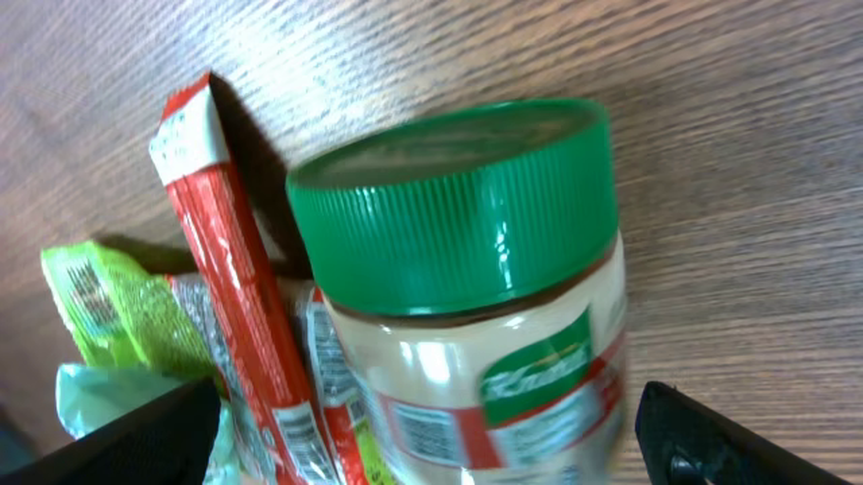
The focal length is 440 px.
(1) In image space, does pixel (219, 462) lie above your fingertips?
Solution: no
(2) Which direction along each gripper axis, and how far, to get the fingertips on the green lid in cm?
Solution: 0.5 cm to the right / 4.7 cm up / 0.7 cm back
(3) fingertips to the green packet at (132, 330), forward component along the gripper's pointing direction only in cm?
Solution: about 9.1 cm
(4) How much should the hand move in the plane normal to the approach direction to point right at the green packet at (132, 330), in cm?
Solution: 13.5 cm to the left / 4.9 cm down
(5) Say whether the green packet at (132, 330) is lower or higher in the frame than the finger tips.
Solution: higher
